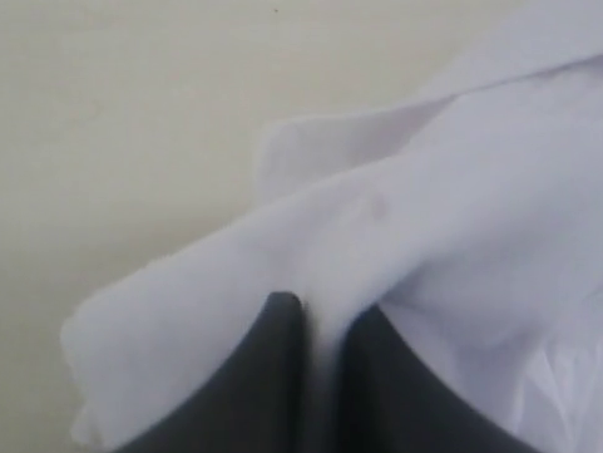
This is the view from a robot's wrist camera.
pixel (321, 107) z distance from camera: 13.3 inches
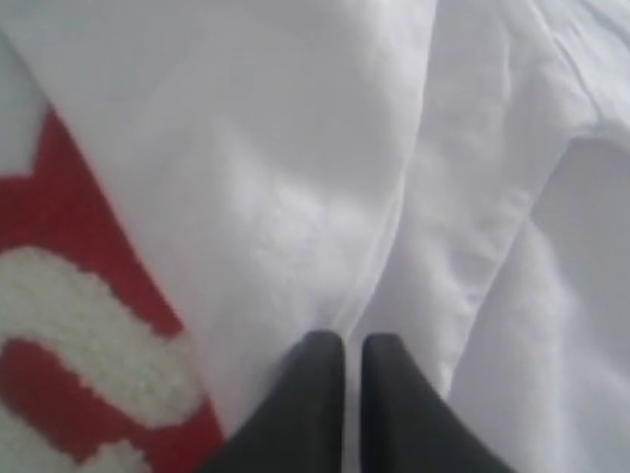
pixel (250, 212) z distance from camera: 5.4 inches
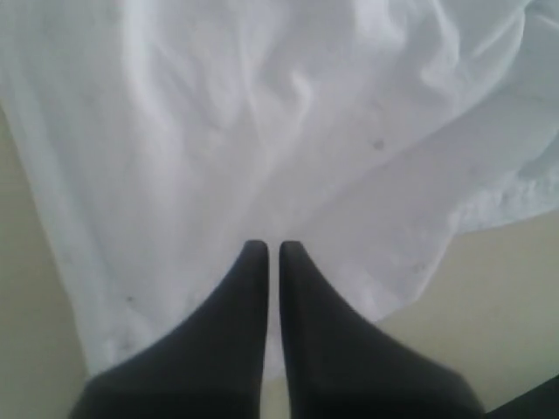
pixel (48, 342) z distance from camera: 7.4 inches
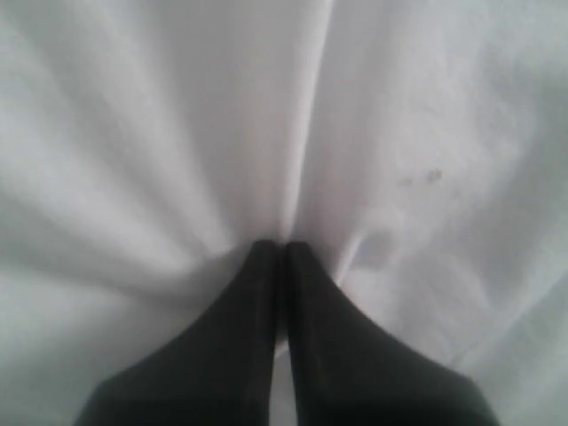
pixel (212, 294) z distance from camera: 5.1 inches
